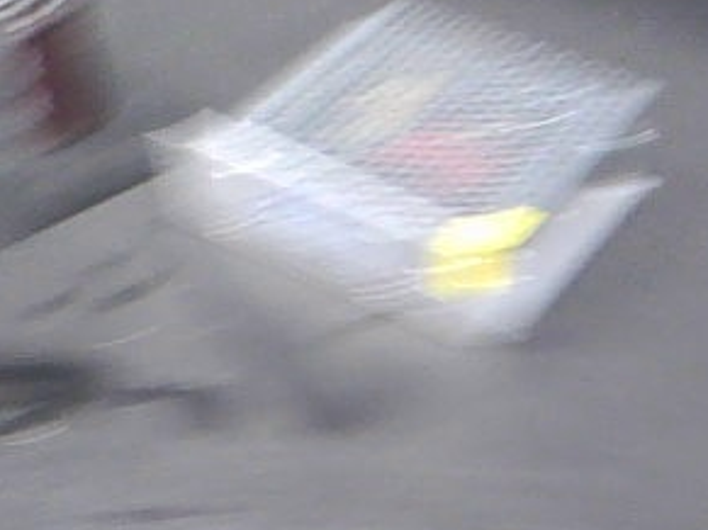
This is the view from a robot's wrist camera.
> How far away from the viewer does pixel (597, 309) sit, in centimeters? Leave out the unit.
41.0
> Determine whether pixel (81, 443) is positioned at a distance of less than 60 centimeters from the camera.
Yes.
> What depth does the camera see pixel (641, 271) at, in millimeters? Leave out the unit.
425
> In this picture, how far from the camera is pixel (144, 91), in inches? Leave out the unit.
20.7
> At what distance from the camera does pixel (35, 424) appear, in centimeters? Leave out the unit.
37.9
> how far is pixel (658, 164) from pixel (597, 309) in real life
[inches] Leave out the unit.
3.7
